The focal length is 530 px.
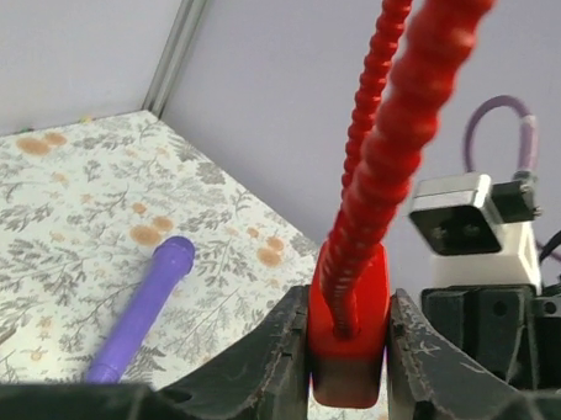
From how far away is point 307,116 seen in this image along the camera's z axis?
87.4 cm

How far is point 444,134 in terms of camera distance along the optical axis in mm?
769

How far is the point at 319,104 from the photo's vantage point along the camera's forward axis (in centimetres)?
85.7

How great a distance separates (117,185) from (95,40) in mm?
209

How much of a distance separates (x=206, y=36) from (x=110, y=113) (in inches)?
8.12

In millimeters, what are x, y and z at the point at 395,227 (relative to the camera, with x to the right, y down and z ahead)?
(188, 28, 848)

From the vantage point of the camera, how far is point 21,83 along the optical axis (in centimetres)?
74.9

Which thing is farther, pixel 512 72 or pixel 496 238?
pixel 512 72

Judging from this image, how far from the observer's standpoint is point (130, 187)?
2.614ft

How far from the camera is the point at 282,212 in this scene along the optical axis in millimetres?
942

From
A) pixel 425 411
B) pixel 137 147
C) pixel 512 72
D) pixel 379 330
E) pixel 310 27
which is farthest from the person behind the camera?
pixel 137 147

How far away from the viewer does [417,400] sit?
73 mm

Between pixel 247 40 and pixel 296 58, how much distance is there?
93mm

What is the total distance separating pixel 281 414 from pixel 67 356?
1.708ft

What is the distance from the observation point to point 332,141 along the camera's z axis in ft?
2.836

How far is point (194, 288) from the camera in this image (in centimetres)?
69.3

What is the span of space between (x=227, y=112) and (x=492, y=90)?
1.475 feet

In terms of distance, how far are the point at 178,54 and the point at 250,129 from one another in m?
0.176

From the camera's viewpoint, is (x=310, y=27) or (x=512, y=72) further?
(x=310, y=27)

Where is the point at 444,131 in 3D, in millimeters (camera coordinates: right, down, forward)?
(244, -118, 767)

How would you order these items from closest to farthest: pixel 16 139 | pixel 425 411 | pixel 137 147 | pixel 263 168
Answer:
pixel 425 411 → pixel 16 139 → pixel 137 147 → pixel 263 168

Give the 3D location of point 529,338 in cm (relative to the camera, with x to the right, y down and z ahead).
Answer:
(11.9, 6.1, 23.8)

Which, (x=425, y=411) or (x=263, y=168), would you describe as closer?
(x=425, y=411)
